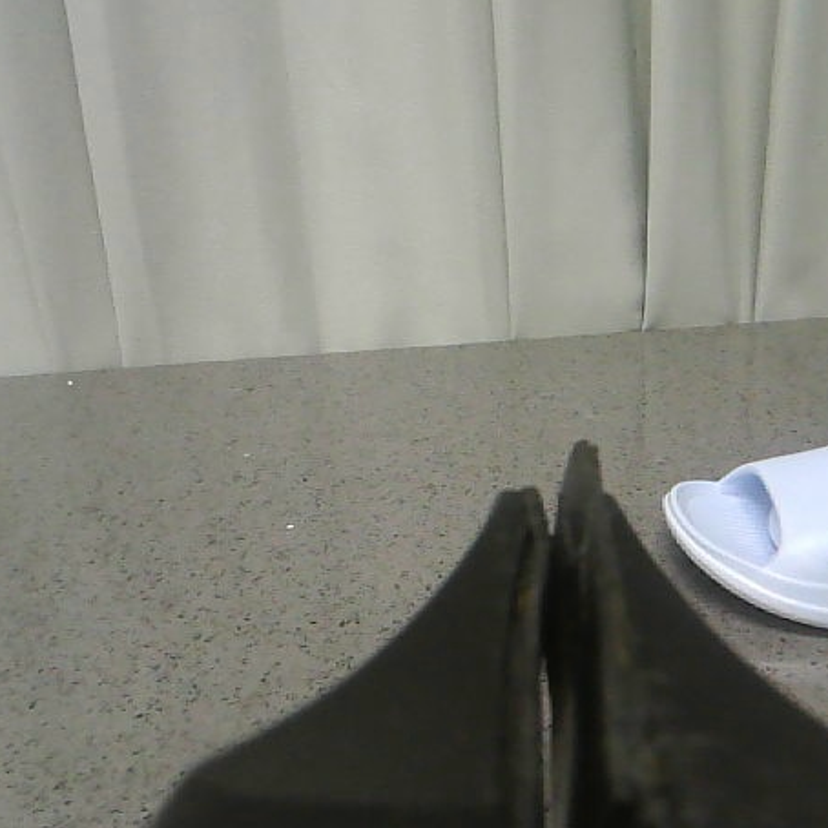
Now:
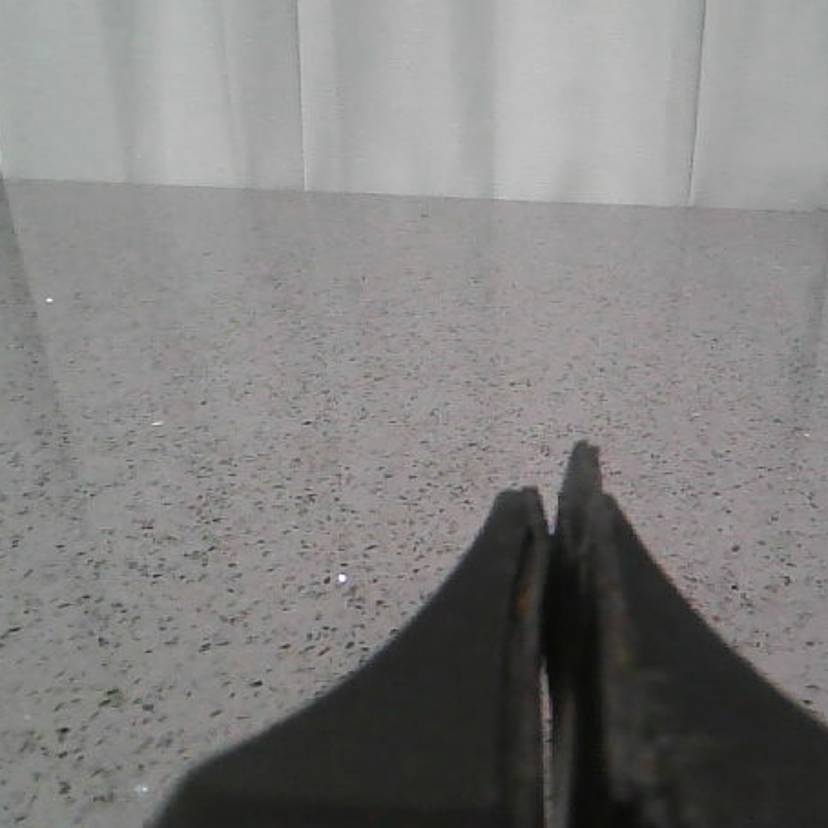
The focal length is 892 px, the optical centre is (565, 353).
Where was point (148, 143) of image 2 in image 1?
out of view
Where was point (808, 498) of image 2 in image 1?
hidden
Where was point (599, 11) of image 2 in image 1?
[403, 171]
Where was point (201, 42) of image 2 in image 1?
out of view
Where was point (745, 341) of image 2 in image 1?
hidden
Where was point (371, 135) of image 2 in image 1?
[187, 301]
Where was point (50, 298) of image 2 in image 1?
out of view
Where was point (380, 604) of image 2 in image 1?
out of view
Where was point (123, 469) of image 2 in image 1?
out of view
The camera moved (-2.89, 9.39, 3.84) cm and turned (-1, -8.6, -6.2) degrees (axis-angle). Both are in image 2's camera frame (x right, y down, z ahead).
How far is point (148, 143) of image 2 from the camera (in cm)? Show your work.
In image 1: out of view, so can't triangulate
Depth ≈ 72.1 cm
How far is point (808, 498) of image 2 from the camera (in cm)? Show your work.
In image 1: hidden, so can't triangulate
Depth ≈ 31.0 cm
